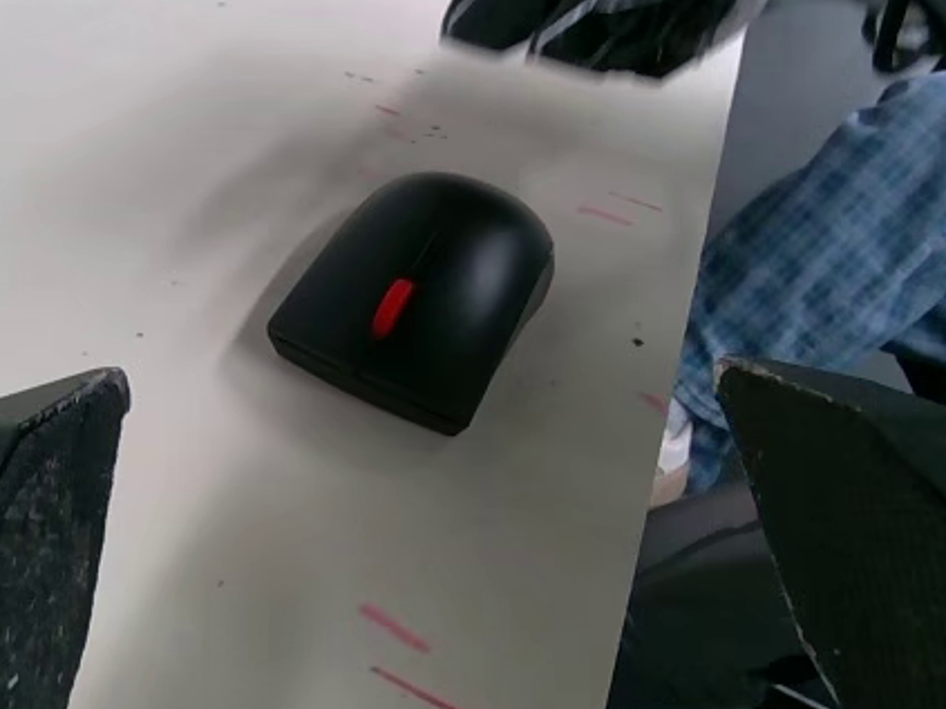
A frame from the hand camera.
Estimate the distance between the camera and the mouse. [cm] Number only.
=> 22.7
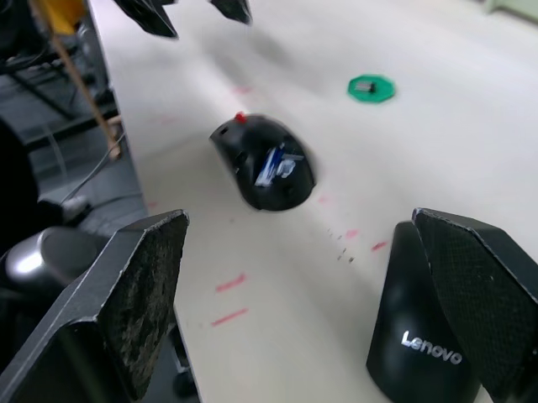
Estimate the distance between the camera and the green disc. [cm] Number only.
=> 31.9
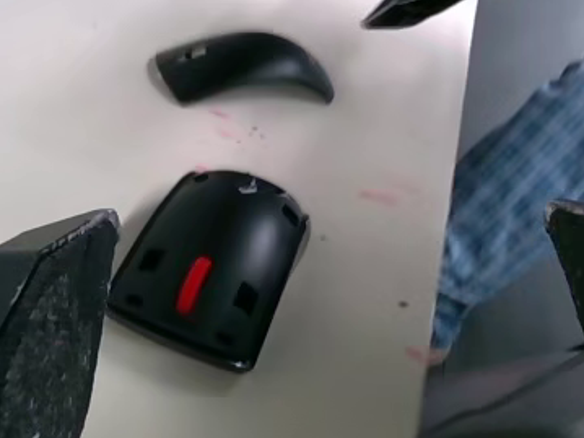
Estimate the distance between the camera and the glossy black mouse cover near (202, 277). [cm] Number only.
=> 21.8
